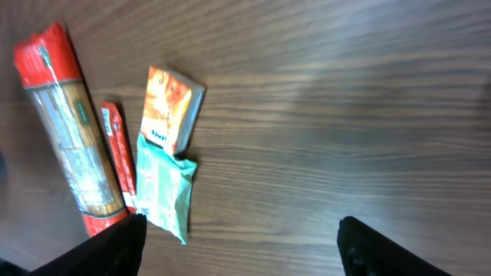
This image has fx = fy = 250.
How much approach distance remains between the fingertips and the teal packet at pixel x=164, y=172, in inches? Approximately 6.0 in.
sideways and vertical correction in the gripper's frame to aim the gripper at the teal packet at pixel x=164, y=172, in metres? Go 0.085 m to the left and 0.074 m down.
